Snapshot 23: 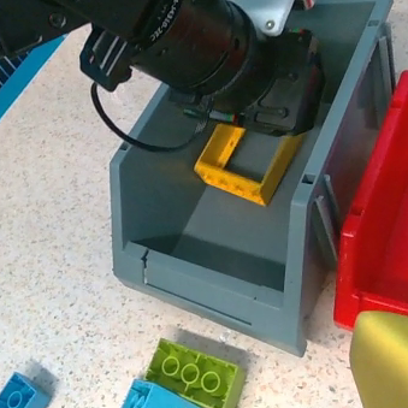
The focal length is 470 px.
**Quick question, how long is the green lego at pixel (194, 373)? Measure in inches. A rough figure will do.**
3

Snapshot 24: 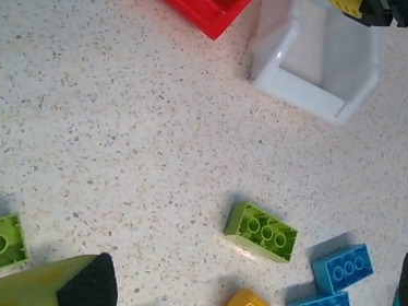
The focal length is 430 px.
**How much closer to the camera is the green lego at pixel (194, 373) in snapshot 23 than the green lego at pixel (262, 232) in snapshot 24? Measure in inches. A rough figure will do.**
2

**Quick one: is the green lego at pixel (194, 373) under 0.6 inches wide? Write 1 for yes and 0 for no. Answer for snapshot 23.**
0

